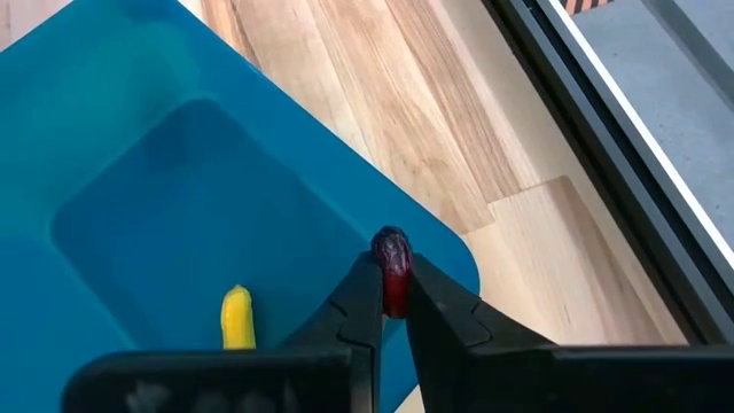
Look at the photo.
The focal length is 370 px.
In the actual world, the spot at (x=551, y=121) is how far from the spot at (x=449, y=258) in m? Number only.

0.123

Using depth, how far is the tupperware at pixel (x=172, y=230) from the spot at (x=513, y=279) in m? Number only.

0.165

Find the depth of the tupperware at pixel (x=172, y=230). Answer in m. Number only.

0.184

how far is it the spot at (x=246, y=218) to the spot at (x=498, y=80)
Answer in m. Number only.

0.152

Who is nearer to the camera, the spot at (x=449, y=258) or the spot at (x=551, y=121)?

spot at (x=449, y=258)

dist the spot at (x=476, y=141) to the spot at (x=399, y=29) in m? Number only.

0.082

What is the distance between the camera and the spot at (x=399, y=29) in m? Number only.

0.216

